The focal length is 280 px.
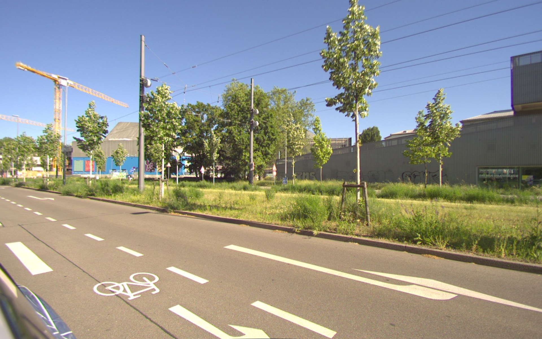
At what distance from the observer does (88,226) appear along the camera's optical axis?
26.4 feet

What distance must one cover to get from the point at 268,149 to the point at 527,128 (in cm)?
3239

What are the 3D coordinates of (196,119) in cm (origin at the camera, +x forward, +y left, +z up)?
(5332, 1325, 895)

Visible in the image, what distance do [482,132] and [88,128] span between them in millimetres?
36906

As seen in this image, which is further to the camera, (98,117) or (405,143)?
(405,143)

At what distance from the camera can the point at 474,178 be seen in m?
30.3

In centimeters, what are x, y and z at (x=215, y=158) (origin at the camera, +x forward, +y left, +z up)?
(2851, 523, 99)

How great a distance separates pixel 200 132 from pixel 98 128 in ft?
121

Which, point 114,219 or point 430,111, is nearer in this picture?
point 114,219

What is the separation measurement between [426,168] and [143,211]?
90.1ft

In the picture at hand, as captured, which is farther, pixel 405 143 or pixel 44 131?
pixel 405 143

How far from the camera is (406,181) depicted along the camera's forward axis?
35.2m

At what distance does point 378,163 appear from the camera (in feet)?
124

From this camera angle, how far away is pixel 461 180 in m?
31.2

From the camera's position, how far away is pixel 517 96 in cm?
2808

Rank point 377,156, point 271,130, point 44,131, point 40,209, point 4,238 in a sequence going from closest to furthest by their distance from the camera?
point 4,238
point 40,209
point 44,131
point 377,156
point 271,130

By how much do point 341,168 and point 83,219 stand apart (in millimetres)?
36581

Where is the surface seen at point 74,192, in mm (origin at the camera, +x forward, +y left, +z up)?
(17990, 12307, -1498)

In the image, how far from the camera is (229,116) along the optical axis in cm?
4970

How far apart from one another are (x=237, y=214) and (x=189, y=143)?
4649 cm

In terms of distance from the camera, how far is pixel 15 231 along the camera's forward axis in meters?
7.50

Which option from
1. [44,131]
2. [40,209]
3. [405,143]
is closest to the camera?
[40,209]

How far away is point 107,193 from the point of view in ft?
52.5
